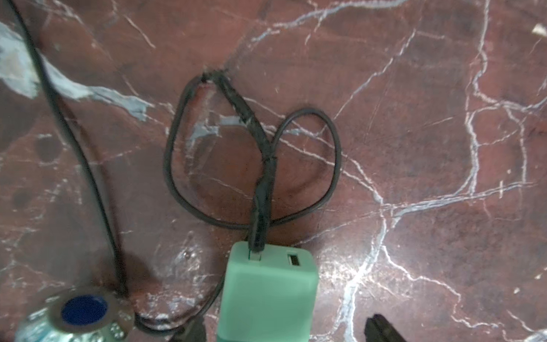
**Question:** In terms of distance to the camera, which is greater: pixel (242, 266) or pixel (363, 221)?
**Answer:** I think pixel (363, 221).

**Question:** Along the viewing direction, how far away is pixel (378, 89)?
**Answer:** Somewhere near 12.5 centimeters.

**Question:** distance from pixel (105, 183) to pixel (528, 10)?
**Answer:** About 22.7 centimeters, straight-line.

**Question:** Depth reading at pixel (445, 320)?
**Answer:** The camera is 13.8 centimeters from pixel (445, 320).

**Question:** Estimate the real-world distance between pixel (242, 266) and pixel (53, 171).
**Answer:** Roughly 9.9 centimeters.

**Question:** Please report the distance between the lens and pixel (105, 183).
**Answer:** Its depth is about 12.2 centimeters.

